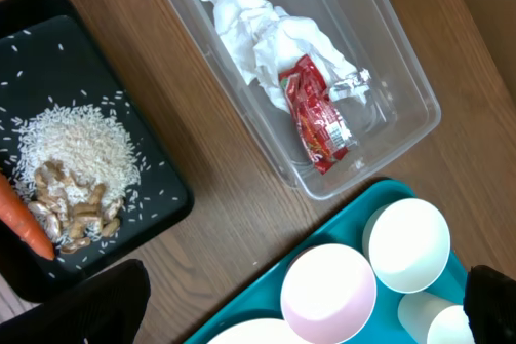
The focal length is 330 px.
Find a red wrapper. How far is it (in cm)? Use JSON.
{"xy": [325, 137], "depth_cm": 41.3}
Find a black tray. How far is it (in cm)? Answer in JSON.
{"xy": [62, 72], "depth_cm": 35.8}
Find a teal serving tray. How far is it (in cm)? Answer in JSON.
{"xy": [255, 304], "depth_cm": 41.4}
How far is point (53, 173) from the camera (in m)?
0.35
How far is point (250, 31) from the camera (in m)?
0.37
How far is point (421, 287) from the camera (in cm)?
42.8
